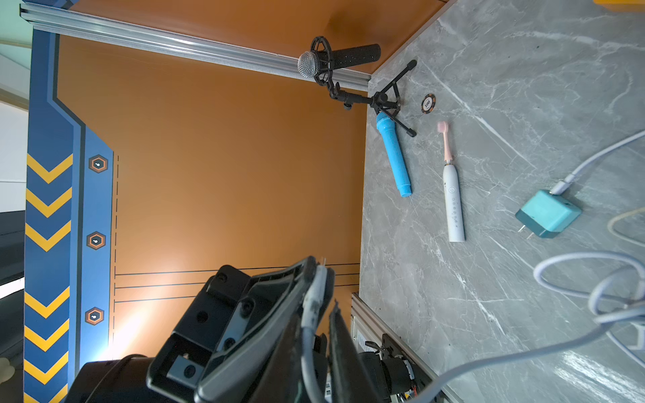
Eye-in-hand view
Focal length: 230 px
**How close are the fingertips to the teal adapter at pixel [548, 212], distance-wise in millimetres? Just the number.**
342

